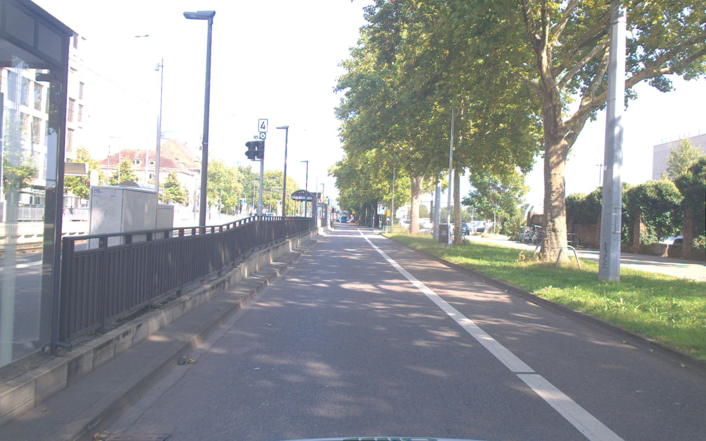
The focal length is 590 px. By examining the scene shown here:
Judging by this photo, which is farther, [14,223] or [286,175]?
[286,175]

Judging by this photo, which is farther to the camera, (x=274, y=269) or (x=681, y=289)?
(x=274, y=269)

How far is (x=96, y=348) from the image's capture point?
5.30m

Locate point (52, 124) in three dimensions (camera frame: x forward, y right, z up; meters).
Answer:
(4.71, -2.43, 0.70)

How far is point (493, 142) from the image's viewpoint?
31.0 metres

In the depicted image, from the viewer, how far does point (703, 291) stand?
12944 mm

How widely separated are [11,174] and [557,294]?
958 centimetres

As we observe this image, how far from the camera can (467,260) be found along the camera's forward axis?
19.2 metres

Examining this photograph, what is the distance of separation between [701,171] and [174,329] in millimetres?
26254

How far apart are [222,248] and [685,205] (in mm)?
23923

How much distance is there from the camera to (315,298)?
1134 centimetres

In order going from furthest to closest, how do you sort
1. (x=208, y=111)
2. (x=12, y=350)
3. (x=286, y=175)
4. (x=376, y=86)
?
(x=376, y=86) > (x=286, y=175) > (x=208, y=111) > (x=12, y=350)

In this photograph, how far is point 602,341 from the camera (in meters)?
7.63

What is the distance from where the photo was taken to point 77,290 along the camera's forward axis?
5102mm

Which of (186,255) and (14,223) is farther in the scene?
(186,255)

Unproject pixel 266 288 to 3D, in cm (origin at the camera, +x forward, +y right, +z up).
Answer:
(1295, -201, -148)

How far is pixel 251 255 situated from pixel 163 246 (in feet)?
24.2

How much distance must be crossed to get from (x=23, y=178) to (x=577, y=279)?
12.8 m

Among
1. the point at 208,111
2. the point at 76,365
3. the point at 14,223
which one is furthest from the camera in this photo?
the point at 208,111

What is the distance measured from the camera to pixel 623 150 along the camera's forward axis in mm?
15410

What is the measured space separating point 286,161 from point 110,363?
20.3m

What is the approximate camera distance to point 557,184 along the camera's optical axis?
64.3 ft

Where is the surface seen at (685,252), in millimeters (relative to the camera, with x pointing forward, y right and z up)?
(27354, 15053, -1573)
